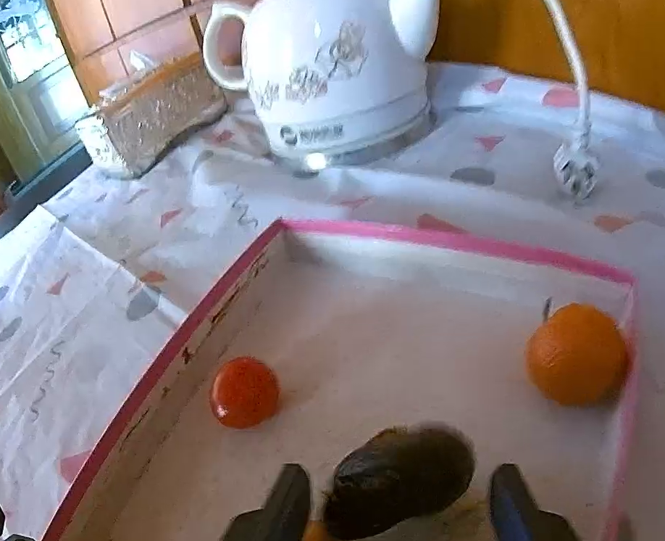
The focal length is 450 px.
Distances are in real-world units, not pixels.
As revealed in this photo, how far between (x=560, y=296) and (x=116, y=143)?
0.487 meters

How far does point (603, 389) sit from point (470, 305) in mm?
80

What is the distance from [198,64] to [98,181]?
20.1cm

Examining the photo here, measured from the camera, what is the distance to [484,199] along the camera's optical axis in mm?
247

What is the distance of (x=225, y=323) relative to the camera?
222 millimetres

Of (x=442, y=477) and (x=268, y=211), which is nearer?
(x=442, y=477)

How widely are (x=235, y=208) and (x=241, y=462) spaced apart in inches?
7.84

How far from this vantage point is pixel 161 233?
356 mm

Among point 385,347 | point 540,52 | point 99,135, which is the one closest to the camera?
point 385,347

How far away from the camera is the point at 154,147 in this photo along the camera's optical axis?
0.503 metres

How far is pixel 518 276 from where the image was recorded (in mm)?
189

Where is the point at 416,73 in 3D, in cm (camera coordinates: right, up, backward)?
(6.0, 16.0, -32.9)

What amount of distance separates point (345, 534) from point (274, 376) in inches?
3.60

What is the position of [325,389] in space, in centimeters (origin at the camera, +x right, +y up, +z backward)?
(-0.3, -5.1, -18.7)

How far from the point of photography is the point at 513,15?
1.093ft

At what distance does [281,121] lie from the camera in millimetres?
345

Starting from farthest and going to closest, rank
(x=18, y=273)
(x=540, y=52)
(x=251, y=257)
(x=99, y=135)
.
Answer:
(x=99, y=135) → (x=18, y=273) → (x=540, y=52) → (x=251, y=257)

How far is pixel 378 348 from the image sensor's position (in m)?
0.196

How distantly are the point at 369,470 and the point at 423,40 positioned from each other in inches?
12.42

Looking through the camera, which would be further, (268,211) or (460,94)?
(460,94)

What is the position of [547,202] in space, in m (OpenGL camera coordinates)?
(0.131, 0.047, -0.254)

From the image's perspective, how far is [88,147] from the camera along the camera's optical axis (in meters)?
0.518
